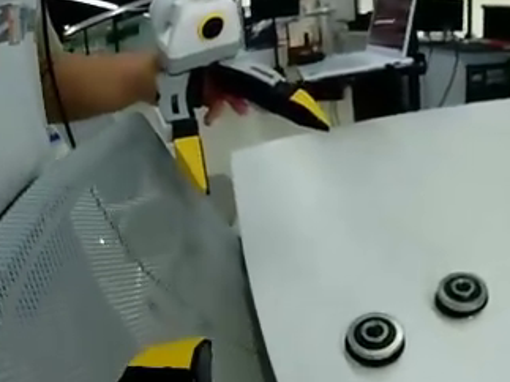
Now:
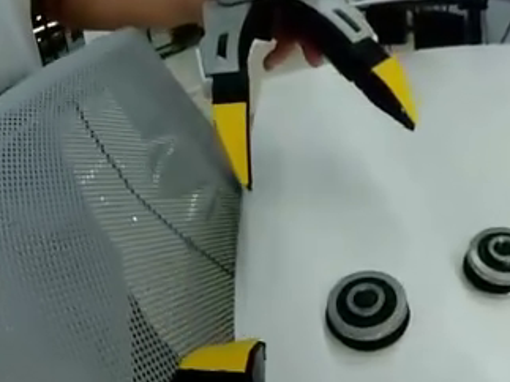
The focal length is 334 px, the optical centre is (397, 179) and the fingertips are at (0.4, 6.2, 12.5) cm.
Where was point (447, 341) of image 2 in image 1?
[432, 354]
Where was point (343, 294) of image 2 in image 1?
[358, 329]
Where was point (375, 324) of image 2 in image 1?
[383, 347]
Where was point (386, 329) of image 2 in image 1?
[392, 349]
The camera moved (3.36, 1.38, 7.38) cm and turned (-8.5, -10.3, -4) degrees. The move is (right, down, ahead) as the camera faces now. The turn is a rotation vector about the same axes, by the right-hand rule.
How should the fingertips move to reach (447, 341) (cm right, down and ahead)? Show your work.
In image 1: (432, 354)
Lens distortion: too large to triangulate
Estimated depth ≈ 15.9 cm
Right of the camera ≈ 2.6 cm
Down from the camera ≈ 8.5 cm
From the fingertips = (right, down, depth) - fingertips = (2.6, 8.5, 15.9) - (0.4, 6.2, 12.5) = (2.2, 2.3, 3.4) cm
Between the fingers? no
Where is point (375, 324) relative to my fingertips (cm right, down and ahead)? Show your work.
In image 1: (383, 347)
Lens distortion: noticeable, but triangulation still works here
Corrected for the turn = (383, 347) rotated by (8.5, 10.3, 4) degrees = (433, 290)
Disparity in x = 433 - 375 = 58 px
Pixels from centre = 433 - 397 = 36 px
Depth = (focal length · move right - pixels from centre · move ahead) / disparity = (334 · 3.36 - 36 · 7.38) / 58 = (1122.24 - 265.68) / 58 = 856.56 / 58 = 14.8 cm
Right of the camera ≈ -1.0 cm
Down from the camera ≈ 6.8 cm
From the fingertips = (right, down, depth) - fingertips = (-1.0, 6.8, 14.8) - (0.4, 6.2, 12.5) = (-1.4, 0.6, 2.3) cm
Between the fingers? no
